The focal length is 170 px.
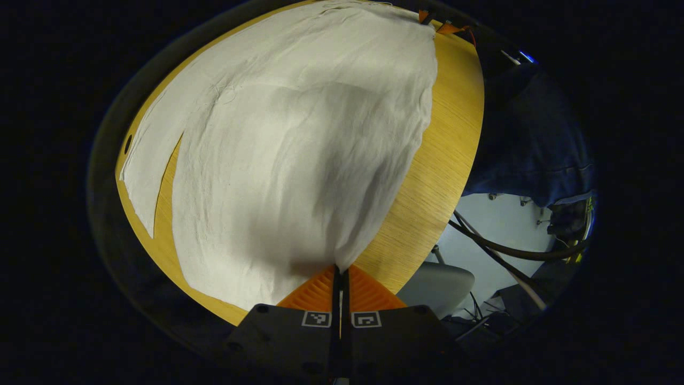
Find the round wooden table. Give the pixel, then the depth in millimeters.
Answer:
(449, 160), 138 millimeters

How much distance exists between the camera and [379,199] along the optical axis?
0.134 m

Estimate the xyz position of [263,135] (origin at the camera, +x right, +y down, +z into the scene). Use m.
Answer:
(-0.066, -0.058, 0.124)

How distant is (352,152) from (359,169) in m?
0.016

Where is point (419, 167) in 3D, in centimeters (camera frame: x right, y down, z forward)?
(6.8, -2.8, 13.8)

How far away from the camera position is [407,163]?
132 millimetres

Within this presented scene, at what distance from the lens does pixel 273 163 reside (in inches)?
5.06

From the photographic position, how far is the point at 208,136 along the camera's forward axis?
0.395 feet

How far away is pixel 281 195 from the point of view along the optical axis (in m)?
0.132

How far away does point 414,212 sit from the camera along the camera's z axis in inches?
5.61

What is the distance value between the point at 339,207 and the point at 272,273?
0.340 feet

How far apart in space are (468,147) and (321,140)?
0.491 ft

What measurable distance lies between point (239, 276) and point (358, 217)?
15.2 centimetres

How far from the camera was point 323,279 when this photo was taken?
0.112 metres

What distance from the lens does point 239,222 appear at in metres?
0.135
